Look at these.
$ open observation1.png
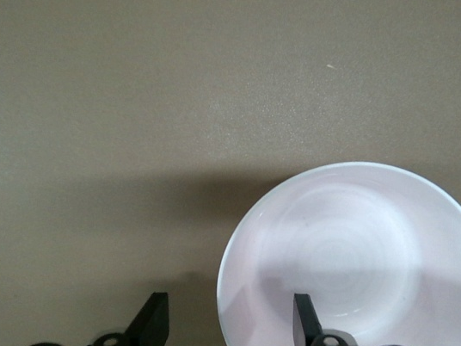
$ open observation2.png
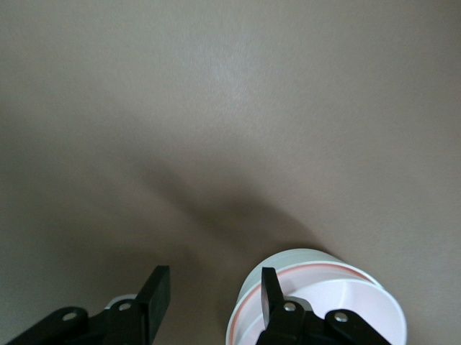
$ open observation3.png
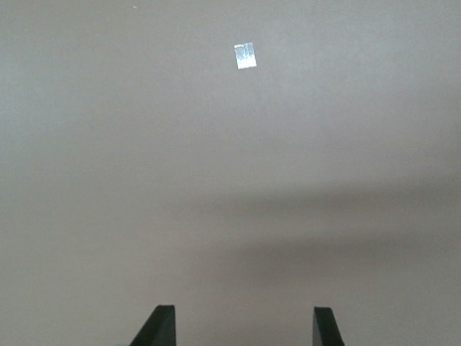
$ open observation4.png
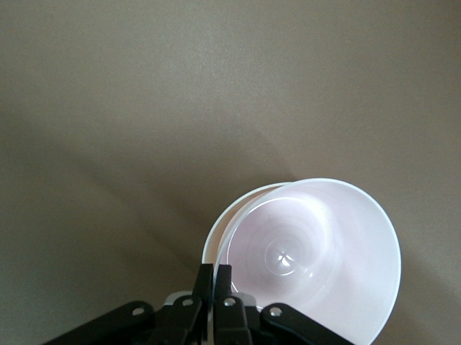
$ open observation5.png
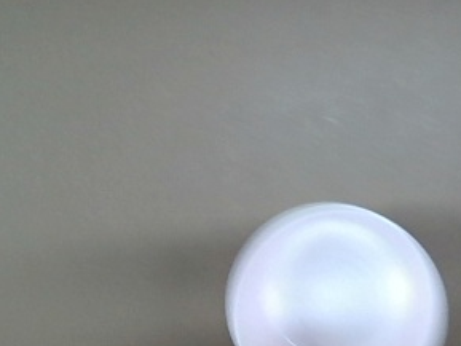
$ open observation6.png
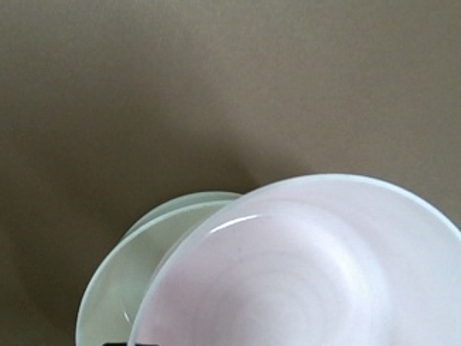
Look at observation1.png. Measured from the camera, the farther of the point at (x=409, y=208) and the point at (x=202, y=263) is the point at (x=202, y=263).
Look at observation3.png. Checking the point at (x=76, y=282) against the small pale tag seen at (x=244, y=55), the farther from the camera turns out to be the point at (x=76, y=282).
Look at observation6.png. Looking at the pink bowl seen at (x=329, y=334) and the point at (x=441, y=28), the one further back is the point at (x=441, y=28).
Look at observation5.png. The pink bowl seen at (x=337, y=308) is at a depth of 37.7 cm.
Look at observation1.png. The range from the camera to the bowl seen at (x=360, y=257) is 18.1 cm.
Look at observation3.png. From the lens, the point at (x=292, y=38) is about 48.4 cm away.
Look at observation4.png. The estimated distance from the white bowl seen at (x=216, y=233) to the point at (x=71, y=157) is 12.7 cm.
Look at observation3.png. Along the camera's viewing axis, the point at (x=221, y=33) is 50.3 cm out.
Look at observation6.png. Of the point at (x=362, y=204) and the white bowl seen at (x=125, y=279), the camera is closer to the point at (x=362, y=204).
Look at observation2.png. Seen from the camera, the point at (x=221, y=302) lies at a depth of 22.9 cm.
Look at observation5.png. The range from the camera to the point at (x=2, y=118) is 41.6 cm.
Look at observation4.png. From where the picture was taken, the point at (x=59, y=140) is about 21.3 cm away.
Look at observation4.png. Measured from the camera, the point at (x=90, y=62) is 20.4 cm away.
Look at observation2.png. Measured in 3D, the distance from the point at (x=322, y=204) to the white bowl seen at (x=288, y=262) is 5.6 cm.
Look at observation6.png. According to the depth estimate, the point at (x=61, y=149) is 23.3 cm from the camera.
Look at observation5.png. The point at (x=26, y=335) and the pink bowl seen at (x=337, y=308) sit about 19.9 cm from each other.
